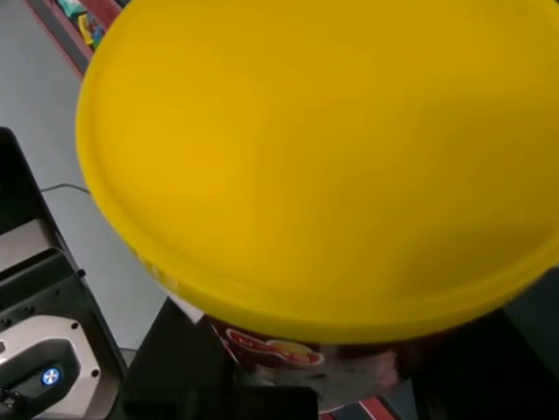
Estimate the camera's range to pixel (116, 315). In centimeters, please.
124.0 centimeters
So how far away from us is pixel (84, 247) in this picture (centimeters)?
136.1 centimeters
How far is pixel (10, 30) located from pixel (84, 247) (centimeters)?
128.7 centimeters
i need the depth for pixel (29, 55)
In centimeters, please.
182.3 centimeters
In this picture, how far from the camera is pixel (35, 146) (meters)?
1.557 meters
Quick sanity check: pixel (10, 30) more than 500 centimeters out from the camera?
No
